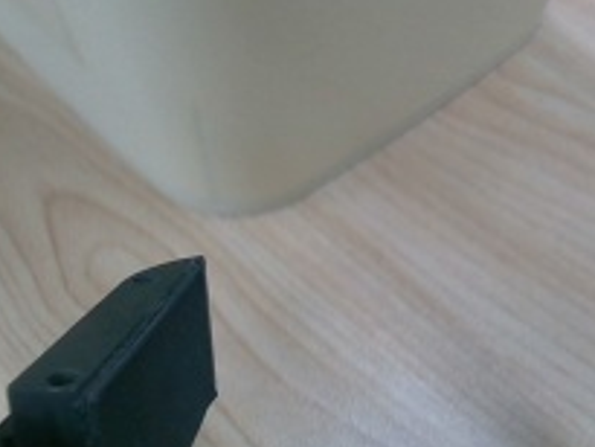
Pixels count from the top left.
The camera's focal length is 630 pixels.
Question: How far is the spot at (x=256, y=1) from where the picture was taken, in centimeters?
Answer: about 9.2 cm

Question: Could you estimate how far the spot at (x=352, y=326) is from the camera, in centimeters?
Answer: about 13.7 cm

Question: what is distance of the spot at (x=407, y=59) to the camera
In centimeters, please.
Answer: about 14.9 cm

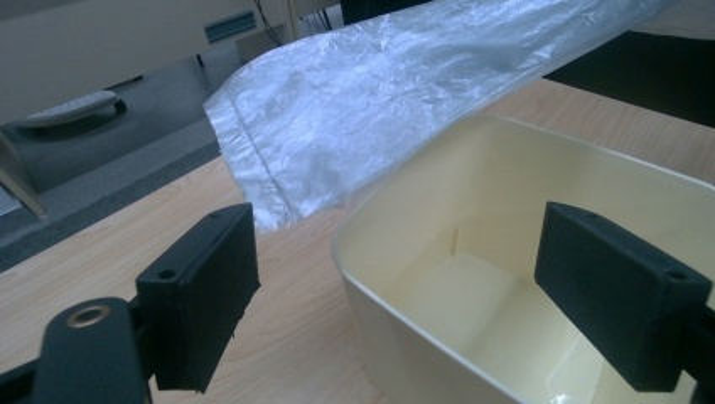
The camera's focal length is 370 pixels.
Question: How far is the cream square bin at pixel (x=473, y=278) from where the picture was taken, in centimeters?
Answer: about 31.6 cm

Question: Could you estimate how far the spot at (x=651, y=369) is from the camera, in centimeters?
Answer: about 6.8 cm

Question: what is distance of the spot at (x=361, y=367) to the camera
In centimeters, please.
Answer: about 27.1 cm

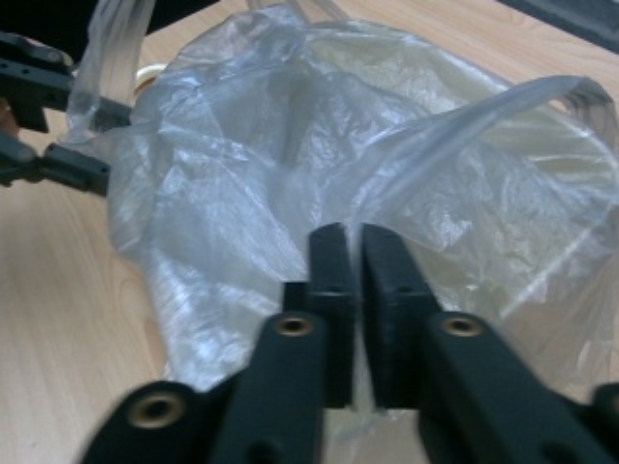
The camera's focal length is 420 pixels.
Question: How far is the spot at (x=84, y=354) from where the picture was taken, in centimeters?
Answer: about 29.1 cm

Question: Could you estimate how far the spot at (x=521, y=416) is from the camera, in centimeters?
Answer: about 4.9 cm

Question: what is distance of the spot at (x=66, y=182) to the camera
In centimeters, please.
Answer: about 21.8 cm

